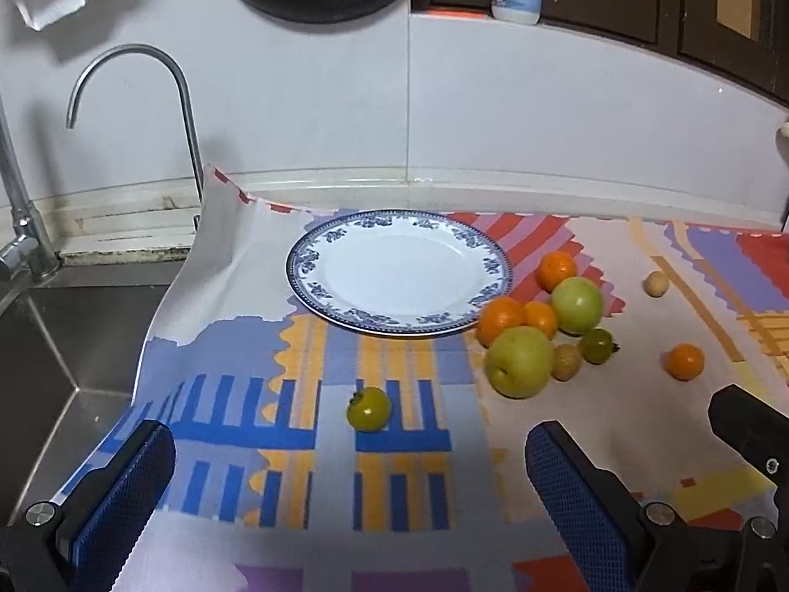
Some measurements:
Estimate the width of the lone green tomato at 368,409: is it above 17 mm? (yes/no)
Yes
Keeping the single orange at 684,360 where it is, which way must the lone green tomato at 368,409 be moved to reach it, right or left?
Right
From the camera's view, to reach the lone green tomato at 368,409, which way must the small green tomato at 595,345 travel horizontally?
Left
